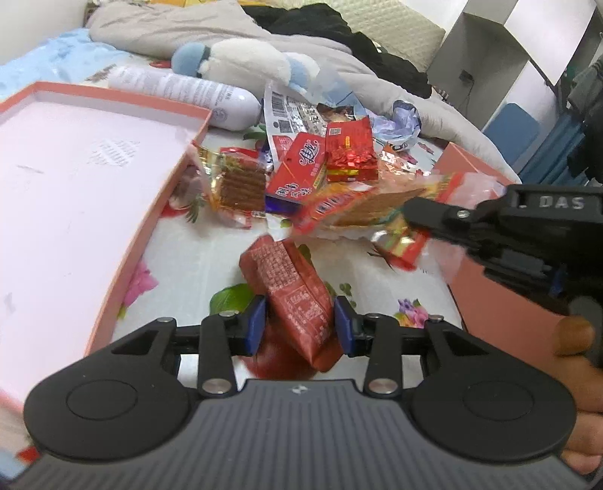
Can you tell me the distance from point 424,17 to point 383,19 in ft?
1.065

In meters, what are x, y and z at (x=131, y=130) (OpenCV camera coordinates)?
(-0.203, -0.127, 0.275)

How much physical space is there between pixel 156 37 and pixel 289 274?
61.6cm

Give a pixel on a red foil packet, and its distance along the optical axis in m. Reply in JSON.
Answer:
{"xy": [350, 150], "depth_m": 0.298}

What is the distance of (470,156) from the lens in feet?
1.152

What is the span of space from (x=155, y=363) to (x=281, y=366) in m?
0.118

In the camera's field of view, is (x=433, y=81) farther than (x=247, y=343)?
Yes

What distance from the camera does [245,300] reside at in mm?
198

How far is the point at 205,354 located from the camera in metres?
0.074

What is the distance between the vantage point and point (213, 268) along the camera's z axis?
207 millimetres

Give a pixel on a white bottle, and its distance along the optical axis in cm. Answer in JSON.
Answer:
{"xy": [188, 94], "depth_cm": 29.8}

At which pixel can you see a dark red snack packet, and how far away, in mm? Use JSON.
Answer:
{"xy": [290, 286], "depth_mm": 150}

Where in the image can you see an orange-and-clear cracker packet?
(354, 207)

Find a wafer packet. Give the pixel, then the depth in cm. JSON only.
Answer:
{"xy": [241, 181], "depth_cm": 25.0}

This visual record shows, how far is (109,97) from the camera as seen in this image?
27.6cm

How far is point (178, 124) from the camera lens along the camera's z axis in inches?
12.22

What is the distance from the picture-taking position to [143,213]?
210 mm

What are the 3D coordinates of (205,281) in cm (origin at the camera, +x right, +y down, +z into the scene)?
(-7.0, 3.2, 19.6)

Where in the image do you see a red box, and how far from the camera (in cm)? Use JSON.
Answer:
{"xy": [297, 169], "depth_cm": 29.1}

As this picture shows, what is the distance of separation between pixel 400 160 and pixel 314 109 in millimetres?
128

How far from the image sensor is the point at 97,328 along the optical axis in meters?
0.111

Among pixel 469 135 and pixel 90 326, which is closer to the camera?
pixel 90 326

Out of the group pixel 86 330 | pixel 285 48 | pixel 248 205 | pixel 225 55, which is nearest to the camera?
pixel 86 330
